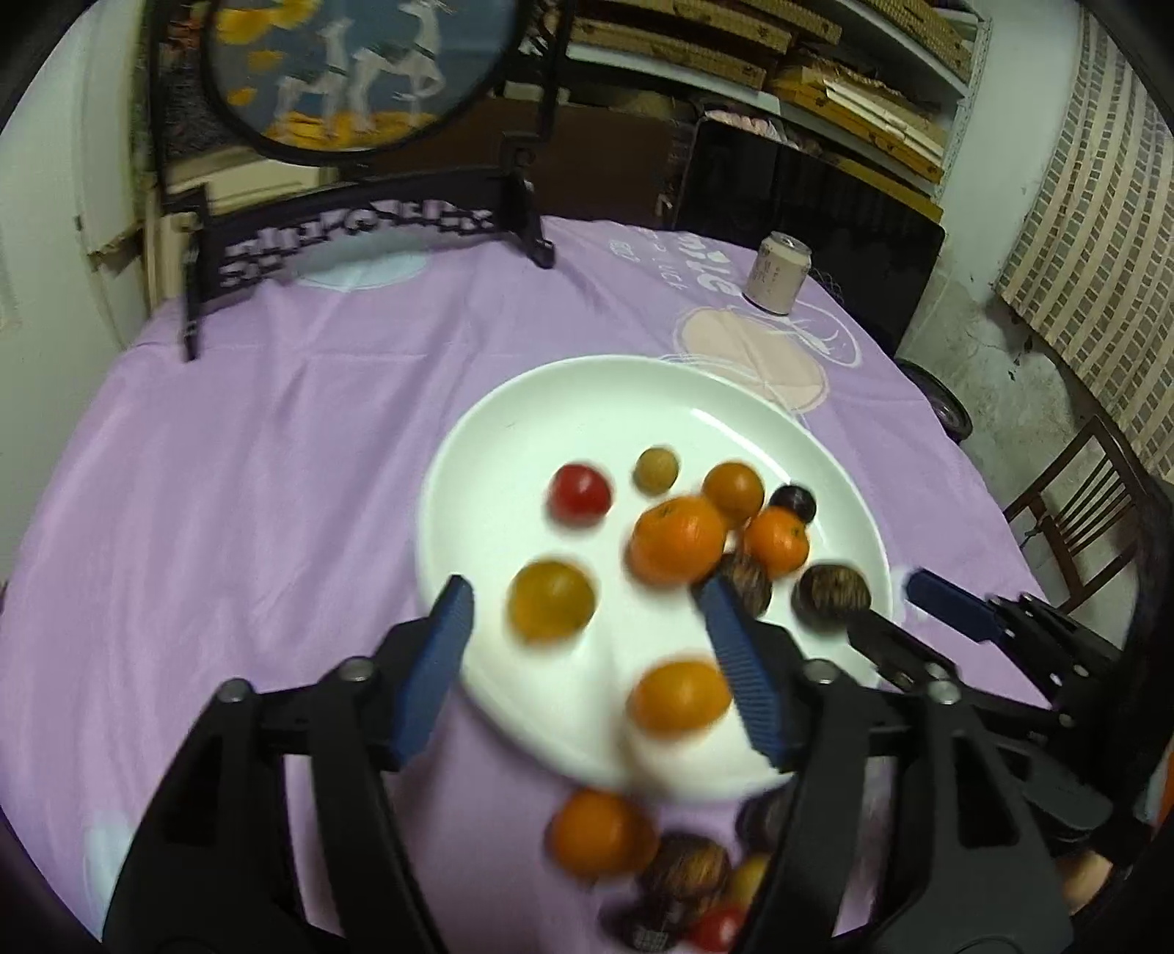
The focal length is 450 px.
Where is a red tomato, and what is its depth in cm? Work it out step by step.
Position in the image: (580, 493)
Edge pixels: (547, 495), (612, 495)
Apparent span = 612 - 547 = 65 px
True span ≈ 3.2 cm
Distance from the camera = focal length * true span / apparent span = 450 * 3.2 / 65 = 22.2 cm
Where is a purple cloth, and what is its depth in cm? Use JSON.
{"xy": [221, 515], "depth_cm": 19.0}
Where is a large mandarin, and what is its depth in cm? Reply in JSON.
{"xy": [677, 536], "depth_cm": 19.7}
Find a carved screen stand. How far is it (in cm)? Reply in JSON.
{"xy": [352, 219], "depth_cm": 35.4}
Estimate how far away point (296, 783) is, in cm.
12.0
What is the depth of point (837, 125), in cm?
84.8
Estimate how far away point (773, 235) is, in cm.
44.8
